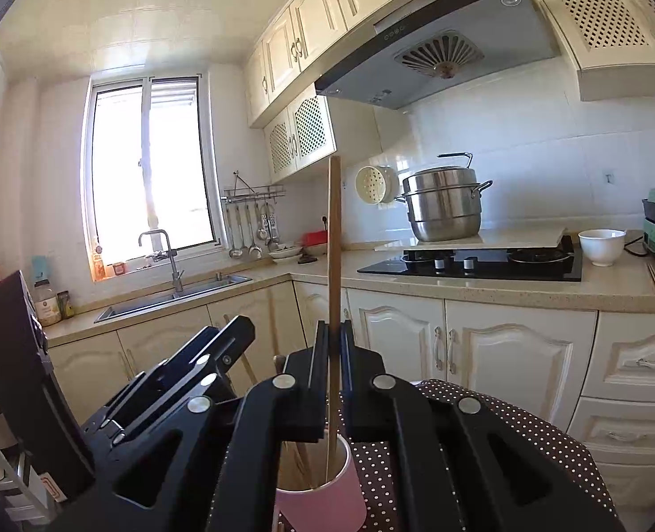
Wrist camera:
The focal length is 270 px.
- Would point 353,125 be more than 1 m from the camera in this shot?
Options: No | Yes
- Yes
- How far off is point 183,54 from whoever took this picture?
Options: 1.3 m | 12.2 m | 2.8 m | 5.8 m
- 1.3 m
- Who's closer to the camera, point 355,88 or point 285,90?
Options: point 285,90 | point 355,88
- point 355,88
- Depth reading at point 303,203?
Options: 2.0 m | 0.9 m | 4.4 m | 9.8 m
- 2.0 m
- More than 1.1 m between the camera and point 142,126?
Options: Yes | No
- Yes
